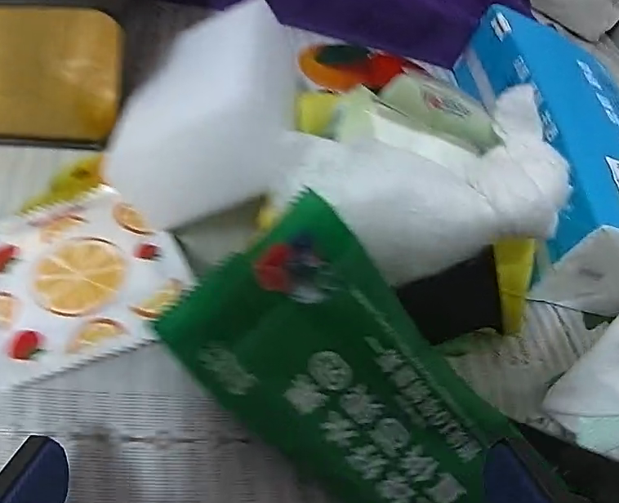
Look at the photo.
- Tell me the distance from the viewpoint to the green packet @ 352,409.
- The camera is 11.8 cm from the green packet @ 352,409.
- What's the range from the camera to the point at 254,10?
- Estimated at 16.4 cm.
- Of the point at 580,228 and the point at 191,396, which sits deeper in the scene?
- The point at 580,228, I'd say.
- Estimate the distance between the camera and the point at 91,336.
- Approximately 12.9 cm.
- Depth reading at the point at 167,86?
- It's roughly 15.1 cm from the lens.
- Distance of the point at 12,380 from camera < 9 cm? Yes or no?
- No
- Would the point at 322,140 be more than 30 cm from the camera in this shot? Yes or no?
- No
